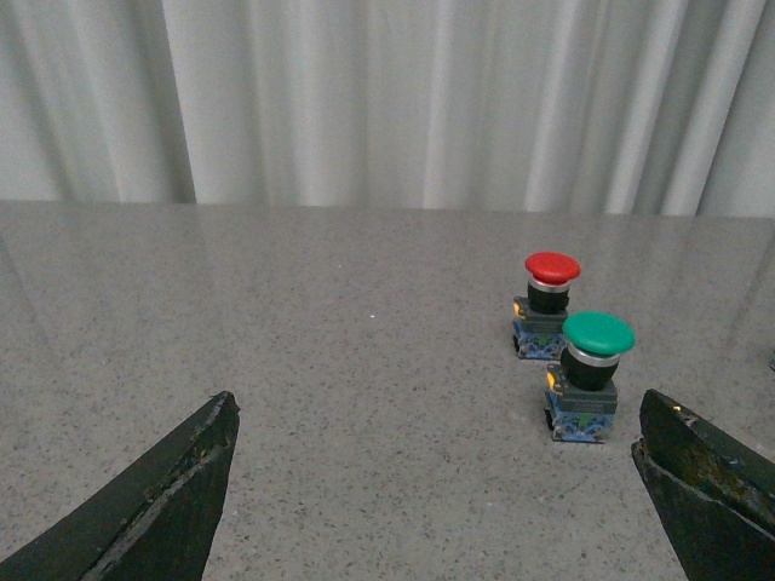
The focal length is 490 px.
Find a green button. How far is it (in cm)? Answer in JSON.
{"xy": [598, 333], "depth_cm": 25.8}
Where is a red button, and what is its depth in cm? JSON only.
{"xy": [550, 266], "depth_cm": 34.2}
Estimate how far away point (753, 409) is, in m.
0.321
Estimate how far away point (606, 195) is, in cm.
66.4
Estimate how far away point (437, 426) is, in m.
0.302
